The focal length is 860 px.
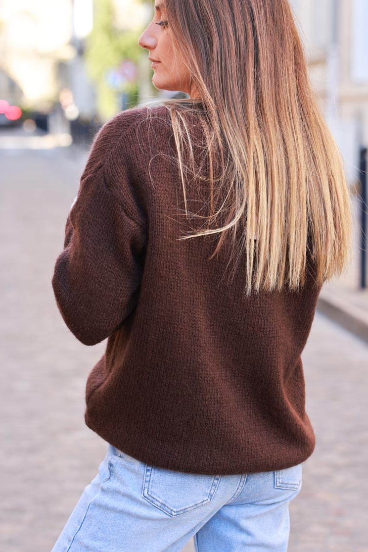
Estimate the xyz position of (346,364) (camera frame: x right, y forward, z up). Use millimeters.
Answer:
(1014, 5372, -552)

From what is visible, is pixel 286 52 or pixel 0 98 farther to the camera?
pixel 0 98

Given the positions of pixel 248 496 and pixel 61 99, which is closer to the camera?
pixel 248 496

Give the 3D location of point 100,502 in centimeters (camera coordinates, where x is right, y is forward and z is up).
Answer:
(-14, 145, -38)

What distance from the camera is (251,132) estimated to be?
1391mm

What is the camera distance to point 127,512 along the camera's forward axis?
144 centimetres

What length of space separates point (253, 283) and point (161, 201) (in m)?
0.21

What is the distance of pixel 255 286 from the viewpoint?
4.67 ft

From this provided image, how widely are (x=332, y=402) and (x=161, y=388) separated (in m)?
3.31

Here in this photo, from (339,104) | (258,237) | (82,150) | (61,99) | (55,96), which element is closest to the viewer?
(258,237)

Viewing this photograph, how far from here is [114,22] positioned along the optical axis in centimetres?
2885

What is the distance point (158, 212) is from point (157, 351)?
231 millimetres

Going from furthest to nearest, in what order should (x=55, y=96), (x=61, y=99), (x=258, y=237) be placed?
(x=55, y=96), (x=61, y=99), (x=258, y=237)

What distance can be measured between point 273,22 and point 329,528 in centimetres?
221

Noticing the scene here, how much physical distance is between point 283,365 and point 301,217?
27cm

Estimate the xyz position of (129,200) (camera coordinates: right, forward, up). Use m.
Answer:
(-0.09, 1.36, 0.12)

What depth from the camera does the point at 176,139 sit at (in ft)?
4.47

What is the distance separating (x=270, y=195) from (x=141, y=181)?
215 mm

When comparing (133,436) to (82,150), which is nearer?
(133,436)

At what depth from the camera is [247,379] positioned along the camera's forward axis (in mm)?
1477

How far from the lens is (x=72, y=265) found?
4.60ft

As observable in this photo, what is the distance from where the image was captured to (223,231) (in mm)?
1387

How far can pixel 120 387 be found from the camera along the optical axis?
4.81 feet
